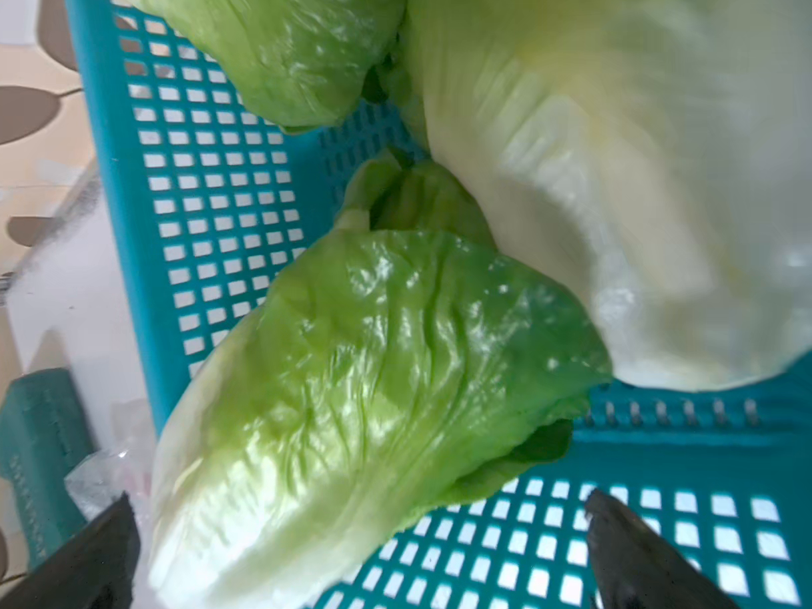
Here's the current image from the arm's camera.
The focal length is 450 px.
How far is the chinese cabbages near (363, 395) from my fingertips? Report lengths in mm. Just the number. 27
